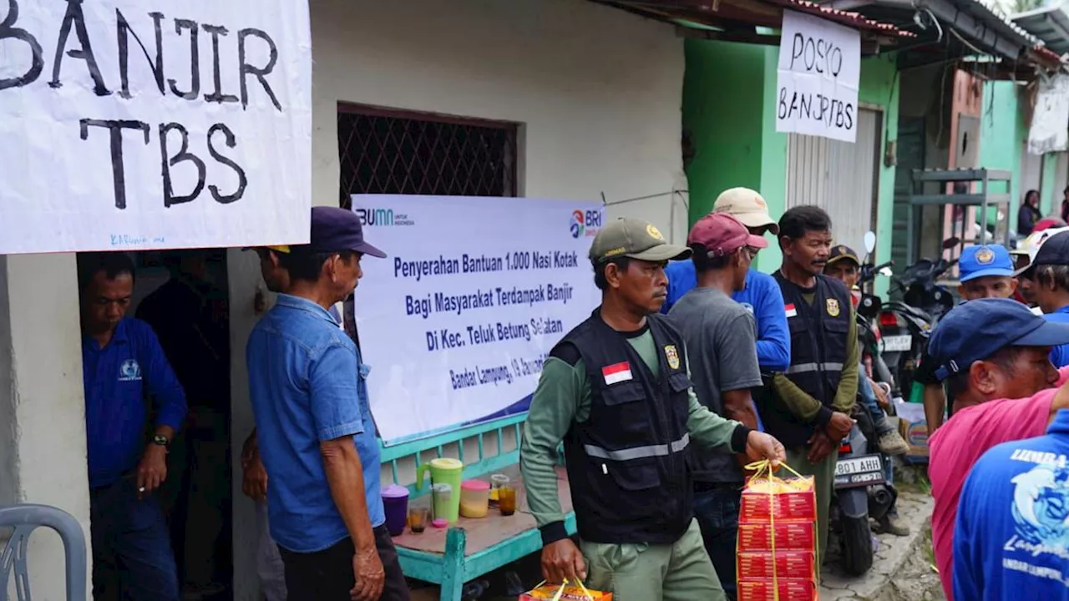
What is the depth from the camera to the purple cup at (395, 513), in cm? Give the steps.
Edges: (395, 484), (395, 536)
Actual span across the line of sight ≈ 21.0 cm
Apparent span = 536 - 484 = 52 px
Focal length ≈ 910 px
Distance from the camera = focal length × actual span / apparent span = 910 × 21.0 / 52 = 367.5 cm
